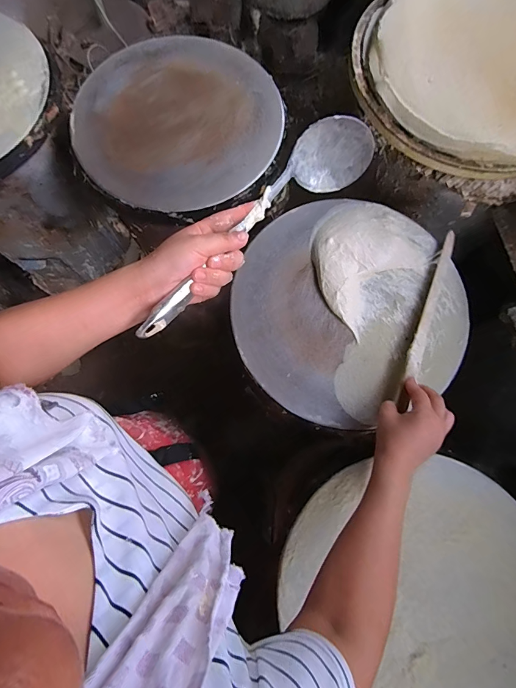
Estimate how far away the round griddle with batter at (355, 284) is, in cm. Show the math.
Edge pixels: (230, 314), (469, 314)
True span ≈ 37.0 cm
Span in the image = 469 − 230 = 239 px
Focal length ≈ 360 px
Distance = focal length × true span ÷ span in the image = 360 × 37.0 ÷ 239 = 55.7 cm
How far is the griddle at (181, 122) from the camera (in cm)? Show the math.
Edge pixels: (68, 124), (285, 124)
True span ≈ 38.4 cm
Span in the image = 285 − 68 = 217 px
Distance = focal length × true span ÷ span in the image = 360 × 38.4 ÷ 217 = 63.7 cm
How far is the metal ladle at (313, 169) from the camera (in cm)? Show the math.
Edge pixels: (363, 122), (147, 338)
True span ≈ 32.7 cm
Span in the image = √((363 − 147)² + (338 − 122)²) = 305 px
Distance = focal length × true span ÷ span in the image = 360 × 32.7 ÷ 305 = 38.6 cm
